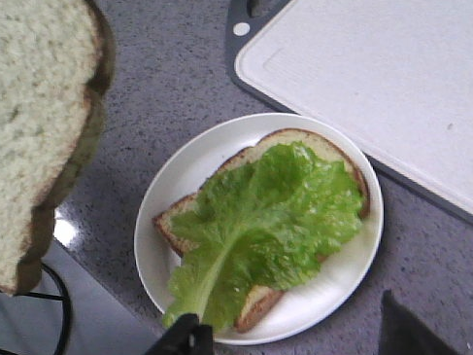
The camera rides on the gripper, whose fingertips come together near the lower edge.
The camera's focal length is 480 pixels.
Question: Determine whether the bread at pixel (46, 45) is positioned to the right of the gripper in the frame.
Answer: nope

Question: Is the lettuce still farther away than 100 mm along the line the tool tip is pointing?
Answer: yep

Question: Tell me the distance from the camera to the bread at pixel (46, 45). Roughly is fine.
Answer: 196 mm

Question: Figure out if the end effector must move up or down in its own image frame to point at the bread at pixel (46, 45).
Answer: up

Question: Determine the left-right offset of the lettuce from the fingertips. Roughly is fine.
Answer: left by 6 mm

